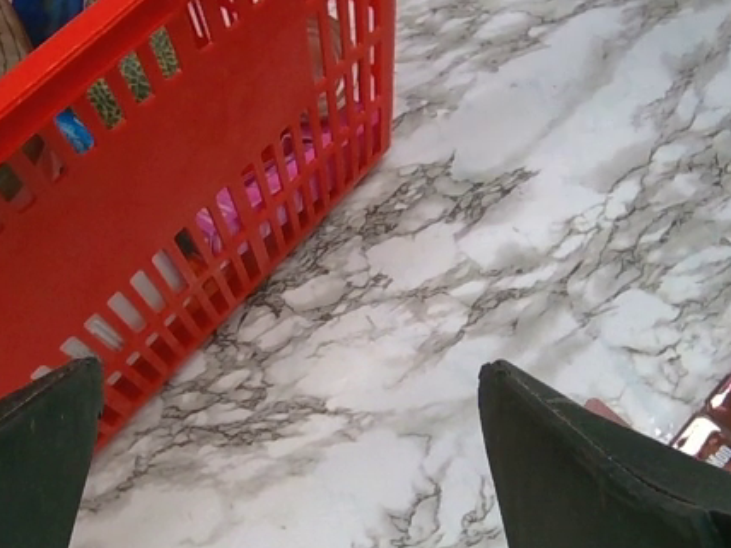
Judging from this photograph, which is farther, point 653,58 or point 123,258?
point 653,58

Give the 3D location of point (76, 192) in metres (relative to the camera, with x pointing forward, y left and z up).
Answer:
(0.255, 0.114, 0.032)

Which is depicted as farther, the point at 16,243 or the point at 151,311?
the point at 151,311

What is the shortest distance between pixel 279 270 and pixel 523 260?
0.508ft

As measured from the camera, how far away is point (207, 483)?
0.370m

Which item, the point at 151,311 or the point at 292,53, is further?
the point at 151,311

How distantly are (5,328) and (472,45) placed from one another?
0.399 meters

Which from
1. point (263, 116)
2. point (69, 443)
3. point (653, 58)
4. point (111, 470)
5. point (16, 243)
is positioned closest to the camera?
point (69, 443)

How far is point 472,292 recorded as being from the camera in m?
0.411

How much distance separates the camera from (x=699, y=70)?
0.477 m

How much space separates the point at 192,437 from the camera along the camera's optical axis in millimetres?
385

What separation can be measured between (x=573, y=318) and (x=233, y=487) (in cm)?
21.6

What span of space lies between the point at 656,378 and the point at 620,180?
136 mm

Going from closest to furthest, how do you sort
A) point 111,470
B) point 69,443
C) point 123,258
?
point 69,443 < point 123,258 < point 111,470

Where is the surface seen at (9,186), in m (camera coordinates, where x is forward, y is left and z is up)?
(0.237, 0.131, 0.032)

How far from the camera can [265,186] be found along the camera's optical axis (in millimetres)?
364

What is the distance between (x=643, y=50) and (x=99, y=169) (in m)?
0.402

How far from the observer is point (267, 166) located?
0.361m

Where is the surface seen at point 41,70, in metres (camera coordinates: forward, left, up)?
(0.206, 0.103, 0.065)

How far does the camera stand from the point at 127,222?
29.0cm

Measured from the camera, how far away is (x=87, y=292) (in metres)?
0.293

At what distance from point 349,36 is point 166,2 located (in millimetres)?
140

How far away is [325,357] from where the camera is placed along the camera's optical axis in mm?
401
